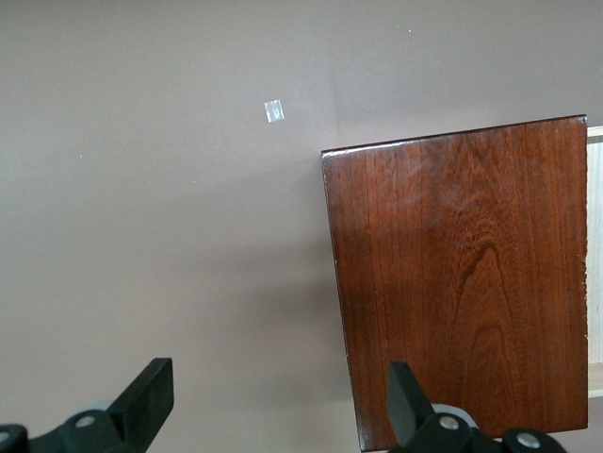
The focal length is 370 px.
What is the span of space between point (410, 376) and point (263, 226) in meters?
0.471

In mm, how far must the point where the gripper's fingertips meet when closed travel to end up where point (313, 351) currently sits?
479

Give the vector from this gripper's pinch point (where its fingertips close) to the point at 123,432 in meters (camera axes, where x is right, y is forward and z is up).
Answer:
(-0.047, -0.050, -0.002)

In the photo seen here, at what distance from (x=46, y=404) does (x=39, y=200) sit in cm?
36.8

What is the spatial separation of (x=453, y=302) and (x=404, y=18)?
1.346 ft

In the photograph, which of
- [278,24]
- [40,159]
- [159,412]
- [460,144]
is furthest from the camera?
[40,159]

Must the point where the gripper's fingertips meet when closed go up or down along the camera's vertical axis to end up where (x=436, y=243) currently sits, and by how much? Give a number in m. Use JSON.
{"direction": "up", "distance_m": 0.049}

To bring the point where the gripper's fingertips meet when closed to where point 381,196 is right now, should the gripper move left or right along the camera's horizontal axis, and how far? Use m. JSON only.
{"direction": "right", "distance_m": 0.086}

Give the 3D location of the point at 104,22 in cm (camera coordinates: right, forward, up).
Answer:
(-29.7, 53.7, 30.9)

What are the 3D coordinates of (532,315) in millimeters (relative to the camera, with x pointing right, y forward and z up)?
(241, 382, -90)

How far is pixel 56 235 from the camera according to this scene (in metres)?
0.597

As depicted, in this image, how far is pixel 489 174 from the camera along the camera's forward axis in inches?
14.05

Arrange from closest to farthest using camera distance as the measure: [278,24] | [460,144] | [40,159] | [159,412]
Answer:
1. [159,412]
2. [460,144]
3. [278,24]
4. [40,159]

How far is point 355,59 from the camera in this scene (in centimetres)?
53.8

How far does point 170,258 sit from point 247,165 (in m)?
0.199

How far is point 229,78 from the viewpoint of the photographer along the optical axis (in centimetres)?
54.7

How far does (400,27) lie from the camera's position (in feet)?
1.736

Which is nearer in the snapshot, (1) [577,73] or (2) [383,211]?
(2) [383,211]

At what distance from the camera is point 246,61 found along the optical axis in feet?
1.779

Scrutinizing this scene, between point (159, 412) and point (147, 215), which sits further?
point (147, 215)

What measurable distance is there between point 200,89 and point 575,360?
0.595m

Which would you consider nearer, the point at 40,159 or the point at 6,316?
the point at 40,159

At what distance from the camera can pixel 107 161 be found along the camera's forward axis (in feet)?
1.880

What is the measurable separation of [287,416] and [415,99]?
1.870ft

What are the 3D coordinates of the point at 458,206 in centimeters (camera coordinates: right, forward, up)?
(15.3, 36.3, 2.4)

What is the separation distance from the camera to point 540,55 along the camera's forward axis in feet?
1.743

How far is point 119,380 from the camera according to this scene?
25.20 inches
